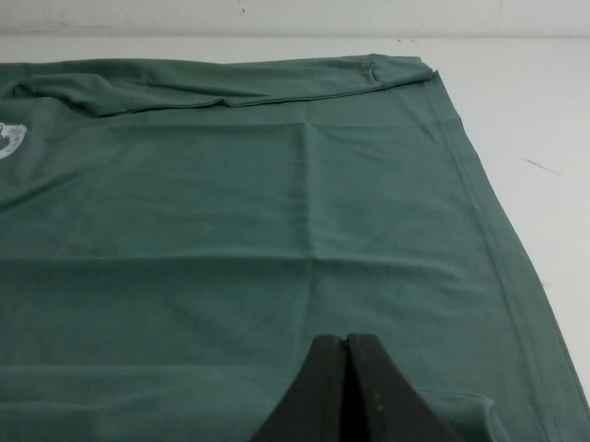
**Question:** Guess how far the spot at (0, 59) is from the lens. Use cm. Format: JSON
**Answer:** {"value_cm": 71.4}

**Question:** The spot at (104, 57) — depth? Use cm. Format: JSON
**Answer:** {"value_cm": 70.7}

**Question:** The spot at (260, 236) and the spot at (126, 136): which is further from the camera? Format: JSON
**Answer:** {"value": "spot at (126, 136)"}

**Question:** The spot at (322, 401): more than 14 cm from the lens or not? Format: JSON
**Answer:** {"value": false}

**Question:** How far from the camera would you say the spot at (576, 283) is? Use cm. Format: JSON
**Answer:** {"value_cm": 34.6}

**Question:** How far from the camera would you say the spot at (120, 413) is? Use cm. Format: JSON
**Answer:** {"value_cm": 28.5}

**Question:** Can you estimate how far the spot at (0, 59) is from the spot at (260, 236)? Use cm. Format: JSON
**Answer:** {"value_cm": 50.9}

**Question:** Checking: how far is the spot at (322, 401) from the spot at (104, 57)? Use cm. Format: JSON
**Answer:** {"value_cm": 70.3}

